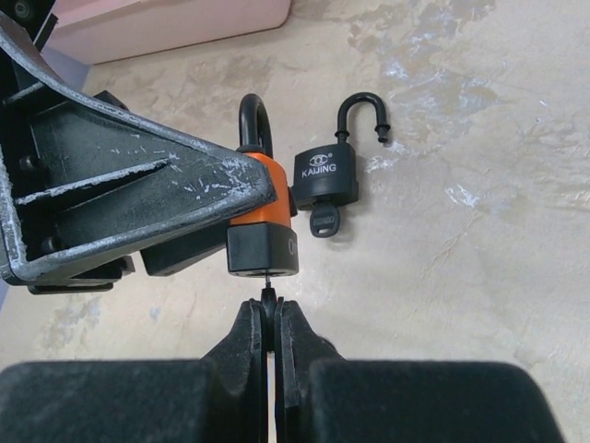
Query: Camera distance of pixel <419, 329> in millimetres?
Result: 291 mm
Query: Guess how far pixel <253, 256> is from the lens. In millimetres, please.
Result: 133 mm
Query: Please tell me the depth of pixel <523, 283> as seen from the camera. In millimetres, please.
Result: 267 mm
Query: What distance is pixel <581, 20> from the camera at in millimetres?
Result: 293 mm
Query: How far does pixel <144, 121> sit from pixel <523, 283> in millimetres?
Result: 253 mm
